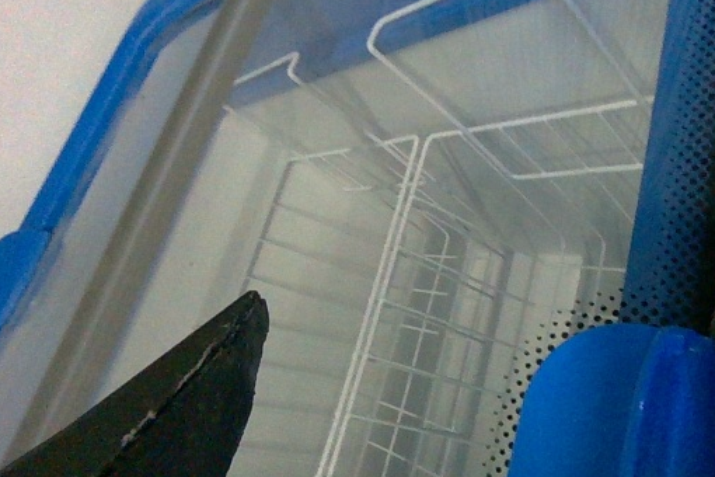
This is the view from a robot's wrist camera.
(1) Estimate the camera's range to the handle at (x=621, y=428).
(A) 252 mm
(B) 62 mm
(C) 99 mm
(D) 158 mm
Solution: (C) 99 mm
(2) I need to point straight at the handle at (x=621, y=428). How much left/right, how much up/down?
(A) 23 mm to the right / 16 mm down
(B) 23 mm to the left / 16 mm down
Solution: (A) 23 mm to the right / 16 mm down
